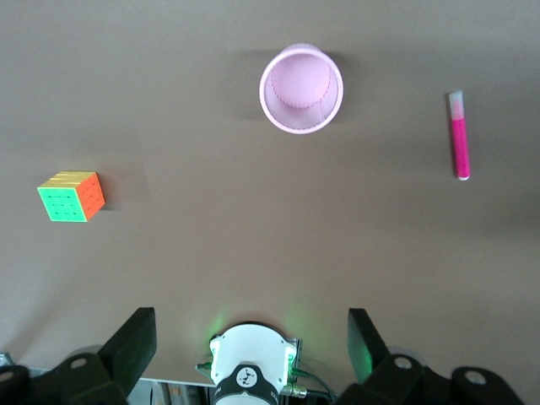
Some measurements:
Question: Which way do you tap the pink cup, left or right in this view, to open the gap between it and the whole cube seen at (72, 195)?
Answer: Right

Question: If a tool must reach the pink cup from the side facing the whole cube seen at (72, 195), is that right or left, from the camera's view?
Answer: Left

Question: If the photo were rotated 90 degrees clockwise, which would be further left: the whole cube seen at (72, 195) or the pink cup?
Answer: The whole cube

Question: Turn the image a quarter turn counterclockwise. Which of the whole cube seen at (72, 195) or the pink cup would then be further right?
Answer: The whole cube

